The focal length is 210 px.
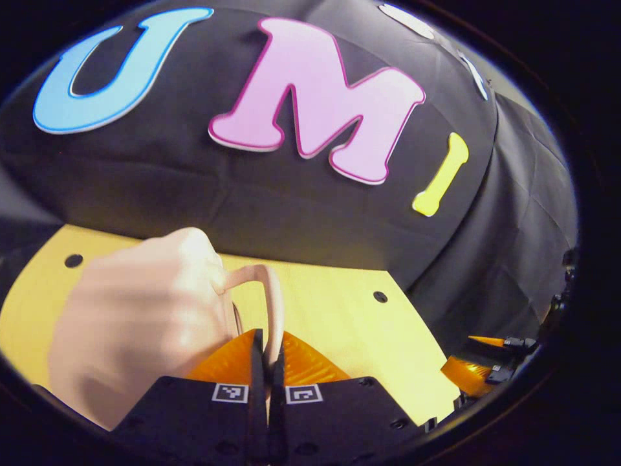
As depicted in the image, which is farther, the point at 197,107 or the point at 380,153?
the point at 380,153

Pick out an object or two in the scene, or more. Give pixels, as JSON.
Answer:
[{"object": "lid", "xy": [140, 323]}]

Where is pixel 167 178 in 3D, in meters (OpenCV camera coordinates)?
(-0.273, -0.125, 0.323)

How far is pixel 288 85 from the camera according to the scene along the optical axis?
27.3cm

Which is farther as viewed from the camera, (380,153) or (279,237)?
(279,237)

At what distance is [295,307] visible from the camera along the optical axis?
1.560 ft

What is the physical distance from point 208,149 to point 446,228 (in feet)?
2.976

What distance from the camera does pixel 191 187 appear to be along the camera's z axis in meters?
0.357

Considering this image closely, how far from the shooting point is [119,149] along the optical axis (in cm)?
23.0

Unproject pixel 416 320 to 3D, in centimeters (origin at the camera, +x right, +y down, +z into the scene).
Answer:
(38.6, 33.1, 59.9)

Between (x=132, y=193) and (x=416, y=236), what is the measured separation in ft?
2.906

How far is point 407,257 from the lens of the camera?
79.7 centimetres

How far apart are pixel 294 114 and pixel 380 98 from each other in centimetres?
20.0

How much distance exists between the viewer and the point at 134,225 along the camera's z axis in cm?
38.7

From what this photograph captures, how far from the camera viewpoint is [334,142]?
381mm

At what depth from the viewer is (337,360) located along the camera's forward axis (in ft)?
1.234

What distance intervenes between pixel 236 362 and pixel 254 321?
0.337m

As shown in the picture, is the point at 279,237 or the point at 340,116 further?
the point at 279,237
